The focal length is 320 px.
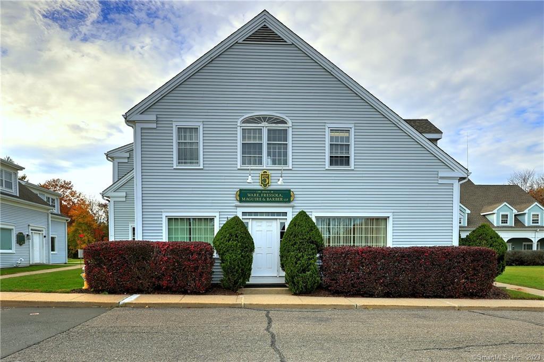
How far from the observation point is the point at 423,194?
11.5m

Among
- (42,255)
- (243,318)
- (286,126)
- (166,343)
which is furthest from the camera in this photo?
(42,255)

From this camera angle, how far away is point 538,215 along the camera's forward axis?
29609 mm

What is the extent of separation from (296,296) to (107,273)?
531cm

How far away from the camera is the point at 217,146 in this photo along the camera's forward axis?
11.0 m

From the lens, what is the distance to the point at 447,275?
375 inches

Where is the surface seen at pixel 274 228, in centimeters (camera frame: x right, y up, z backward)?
(8, -162, -1097)

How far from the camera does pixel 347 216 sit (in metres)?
11.2

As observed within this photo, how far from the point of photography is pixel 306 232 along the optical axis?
962 centimetres

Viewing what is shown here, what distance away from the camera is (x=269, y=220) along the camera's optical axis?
10992 millimetres

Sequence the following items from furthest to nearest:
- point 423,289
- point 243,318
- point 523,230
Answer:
point 523,230 > point 423,289 > point 243,318

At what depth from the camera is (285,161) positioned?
36.8 feet

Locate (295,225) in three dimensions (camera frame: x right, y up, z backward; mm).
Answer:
(716, -1336, -9820)

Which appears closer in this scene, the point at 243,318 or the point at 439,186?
the point at 243,318

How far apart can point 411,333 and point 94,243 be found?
8480 millimetres

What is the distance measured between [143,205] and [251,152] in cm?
399

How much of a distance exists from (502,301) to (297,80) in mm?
9191

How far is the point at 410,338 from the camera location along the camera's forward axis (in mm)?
5816

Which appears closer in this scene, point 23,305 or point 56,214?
point 23,305

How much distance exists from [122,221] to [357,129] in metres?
10.4

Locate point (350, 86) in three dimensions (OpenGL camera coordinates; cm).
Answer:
(278, 331, -1141)

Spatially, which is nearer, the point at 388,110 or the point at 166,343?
the point at 166,343

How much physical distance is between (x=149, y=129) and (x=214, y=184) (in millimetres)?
2848
